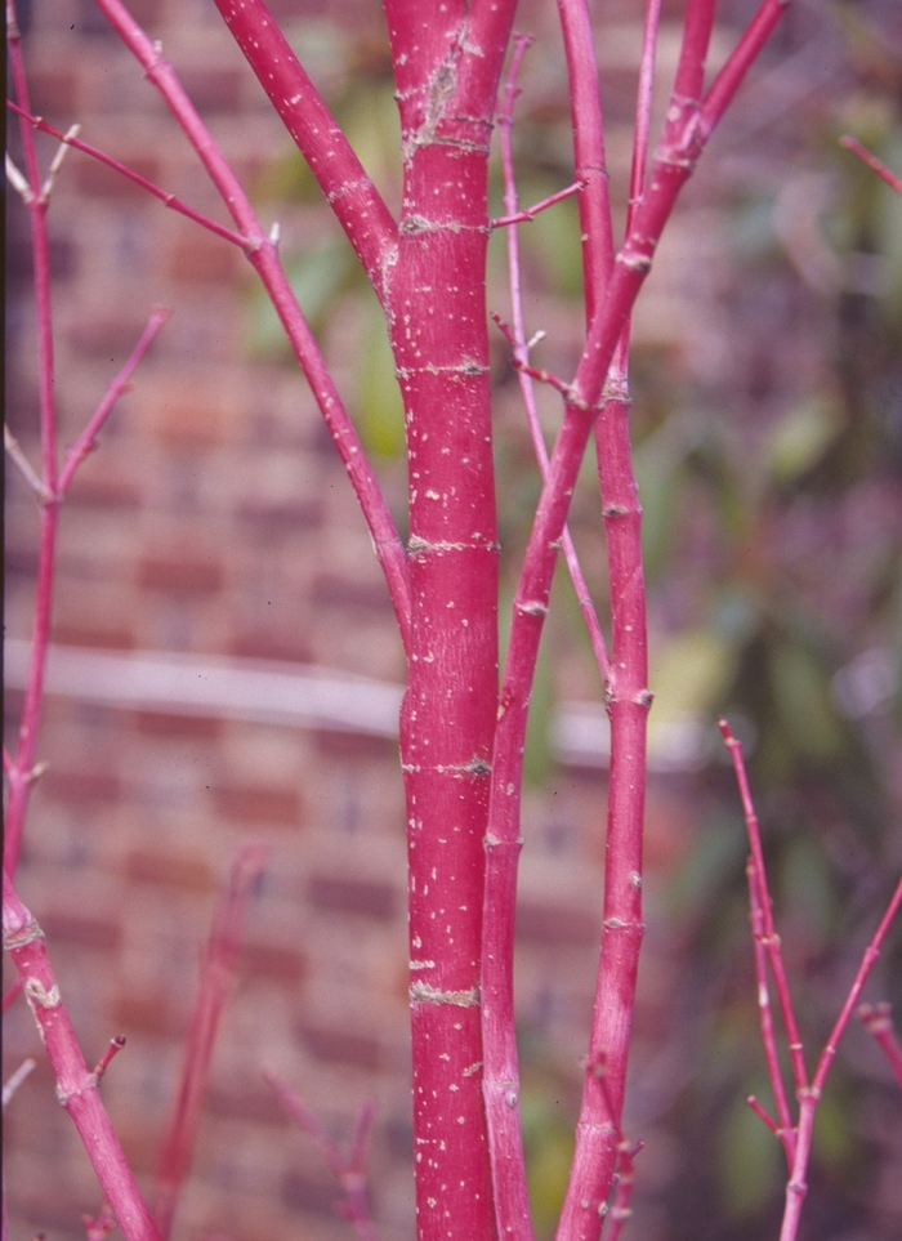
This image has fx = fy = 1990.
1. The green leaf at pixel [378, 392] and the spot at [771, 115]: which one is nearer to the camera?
the green leaf at pixel [378, 392]
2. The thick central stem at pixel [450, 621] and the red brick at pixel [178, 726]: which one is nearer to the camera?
the thick central stem
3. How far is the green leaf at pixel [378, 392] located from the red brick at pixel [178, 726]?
2.2 ft
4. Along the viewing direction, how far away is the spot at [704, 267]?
5.7 ft
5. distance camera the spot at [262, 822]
6.2 ft
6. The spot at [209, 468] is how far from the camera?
6.2 ft
